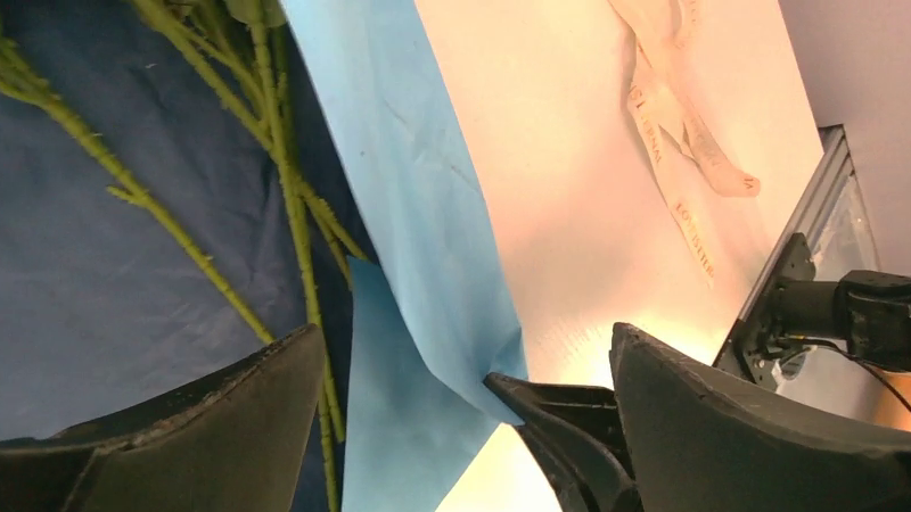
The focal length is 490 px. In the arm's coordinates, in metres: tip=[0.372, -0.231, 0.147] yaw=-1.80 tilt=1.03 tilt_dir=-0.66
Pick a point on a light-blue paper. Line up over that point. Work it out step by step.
Light-blue paper: pixel (436, 319)
Where the gripper would land: (320, 312)
Error right in the image ~ 0.060 m
Error up in the image ~ -0.006 m
Image right, in the arm's axes = (cos(yaw), sin(yaw)) = (cos(-1.80), sin(-1.80)) = (-0.227, -0.974)
Image up, in the arm's axes = (-sin(yaw), cos(yaw)) = (0.974, -0.227)
Move = error right * image right + error up * image up = 0.060 * (-0.227, -0.974) + (-0.006) * (0.974, -0.227) = (-0.019, -0.057) m
New position = tip + move = (0.372, -0.231) + (-0.019, -0.057) = (0.353, -0.288) m
Distance to move = sqrt((-0.019)**2 + (-0.057)**2) = 0.060 m
Lined up before the move (within 0.02 m)? 0.060 >= 0.02, so no
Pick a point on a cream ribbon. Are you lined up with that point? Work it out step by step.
Cream ribbon: pixel (661, 105)
Where the gripper would land: (320, 312)
Error right in the image ~ 0.299 m
Error up in the image ~ 0.171 m
Image right, in the arm's axes = (cos(yaw), sin(yaw)) = (cos(-1.80), sin(-1.80)) = (-0.227, -0.974)
Image up, in the arm's axes = (-sin(yaw), cos(yaw)) = (0.974, -0.227)
Move = error right * image right + error up * image up = 0.299 * (-0.227, -0.974) + 0.171 * (0.974, -0.227) = (0.099, -0.330) m
New position = tip + move = (0.372, -0.231) + (0.099, -0.330) = (0.471, -0.561) m
Distance to move = sqrt(0.099**2 + (-0.330)**2) = 0.345 m
Lined up (within 0.02 m)? 0.345 >= 0.02, so no
